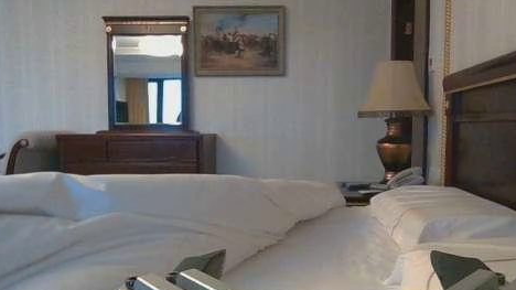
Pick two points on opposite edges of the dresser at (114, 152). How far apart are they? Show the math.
Physical size ~ 120.1 cm
Endpoints: (59, 153), (215, 151)
Apparent size = sqrt((215 - 59)**2 + (153 - 151)**2) = 156 px
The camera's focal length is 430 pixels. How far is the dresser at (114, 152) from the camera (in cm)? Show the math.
Depth = focal length * physical size / apparent size = 430 * 120.1 / 156 = 331.0 cm
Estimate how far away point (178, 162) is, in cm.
334.8
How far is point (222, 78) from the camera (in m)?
3.785
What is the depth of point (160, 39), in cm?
372.4
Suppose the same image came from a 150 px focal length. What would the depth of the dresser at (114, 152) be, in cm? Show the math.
Depth = focal length * physical size / apparent size = 150 * 120.1 / 156 = 115.5 cm
